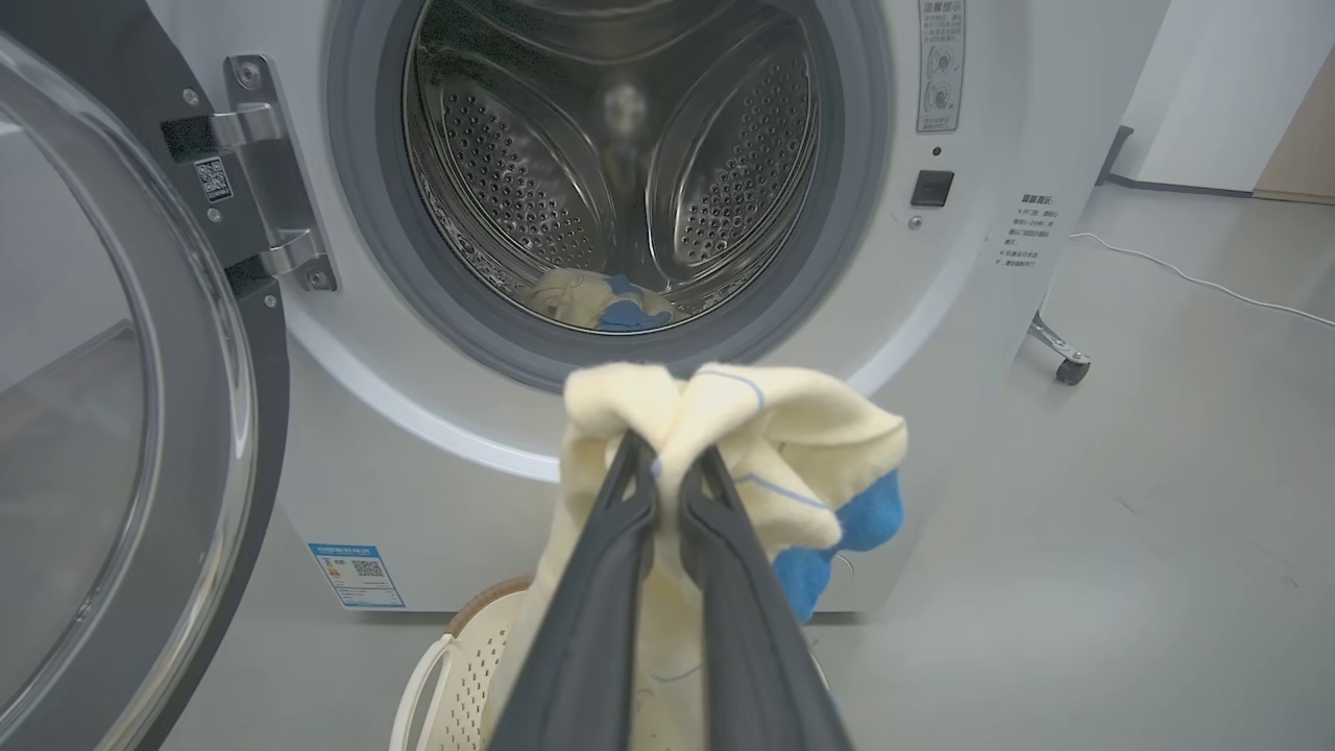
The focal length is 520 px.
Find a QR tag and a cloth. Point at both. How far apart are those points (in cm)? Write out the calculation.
QR tag: at (211, 170), depth ≈ 25.1 cm
Cloth: at (590, 300), depth ≈ 42.0 cm
Offset in the image plane ≈ 17.6 cm
Depth offset = 42.0 − 25.1 = 16.9 cm
Distance = √(offset in the image plane² + depth offset²) = √(17.6² + 16.9²) = 24.4 cm
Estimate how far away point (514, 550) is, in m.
0.489
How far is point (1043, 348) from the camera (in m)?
1.082
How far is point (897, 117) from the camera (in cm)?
30.0
